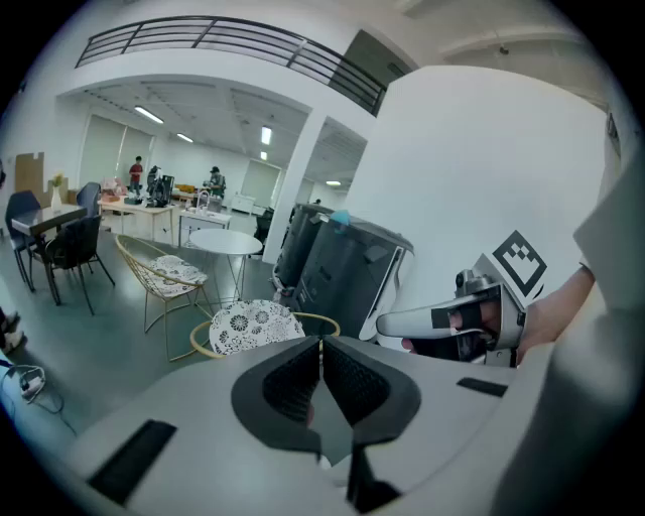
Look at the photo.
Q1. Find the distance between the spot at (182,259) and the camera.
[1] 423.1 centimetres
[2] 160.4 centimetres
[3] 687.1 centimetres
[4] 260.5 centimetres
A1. [2] 160.4 centimetres

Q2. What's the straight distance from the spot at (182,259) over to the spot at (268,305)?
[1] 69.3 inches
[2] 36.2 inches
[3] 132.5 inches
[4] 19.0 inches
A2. [1] 69.3 inches

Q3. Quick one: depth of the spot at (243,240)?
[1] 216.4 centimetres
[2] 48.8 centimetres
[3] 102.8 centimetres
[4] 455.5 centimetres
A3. [3] 102.8 centimetres

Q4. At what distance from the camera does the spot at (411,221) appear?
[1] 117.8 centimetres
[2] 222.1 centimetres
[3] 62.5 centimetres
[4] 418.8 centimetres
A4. [1] 117.8 centimetres

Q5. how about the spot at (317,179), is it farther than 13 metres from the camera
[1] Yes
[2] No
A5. [2] No

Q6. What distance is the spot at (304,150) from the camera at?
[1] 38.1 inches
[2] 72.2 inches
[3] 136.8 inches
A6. [2] 72.2 inches

